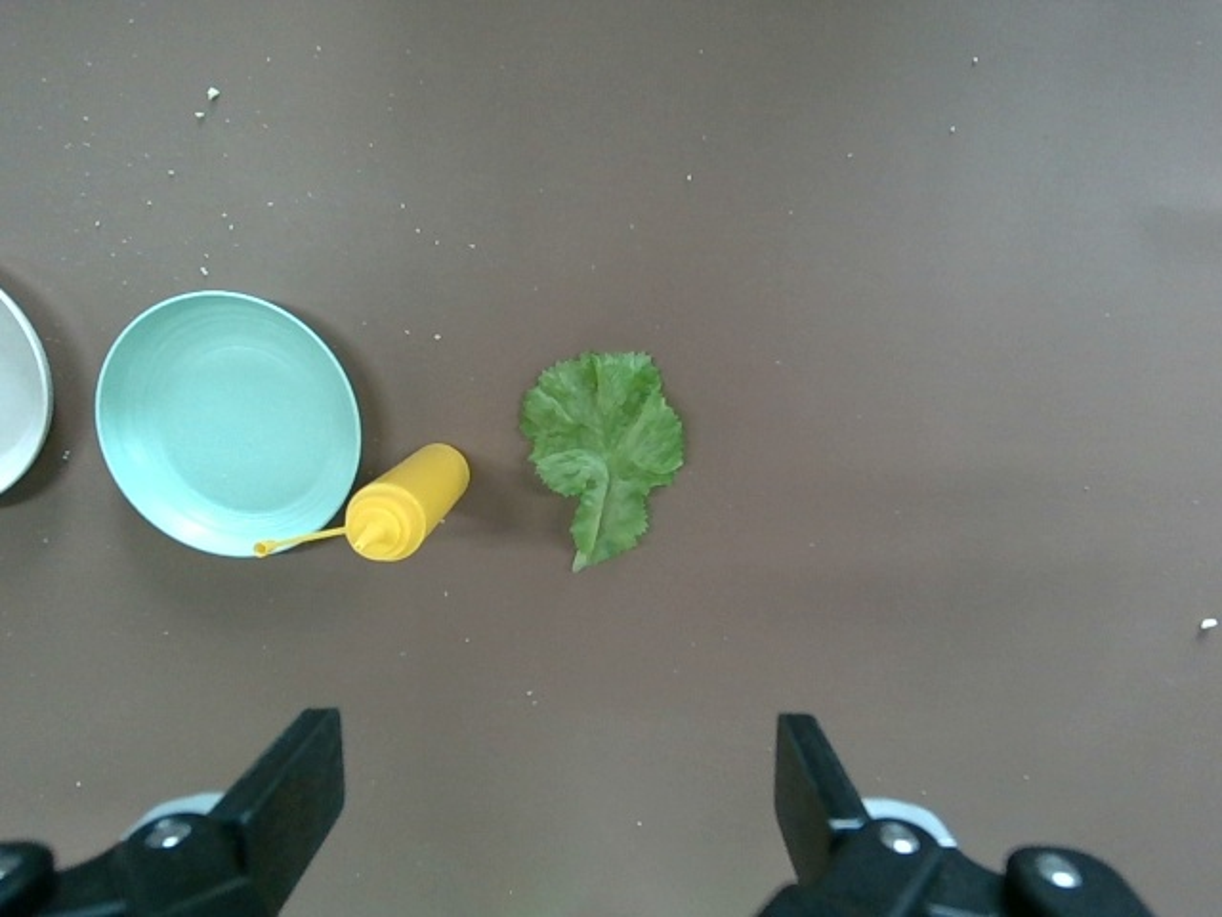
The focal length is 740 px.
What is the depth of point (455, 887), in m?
0.644
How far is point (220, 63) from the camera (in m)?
0.512
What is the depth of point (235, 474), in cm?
56.7
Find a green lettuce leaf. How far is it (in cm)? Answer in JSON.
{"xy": [600, 425], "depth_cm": 54.7}
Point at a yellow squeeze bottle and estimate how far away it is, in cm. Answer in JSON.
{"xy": [392, 514], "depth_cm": 42.0}
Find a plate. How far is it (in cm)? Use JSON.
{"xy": [226, 402], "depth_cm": 55.5}
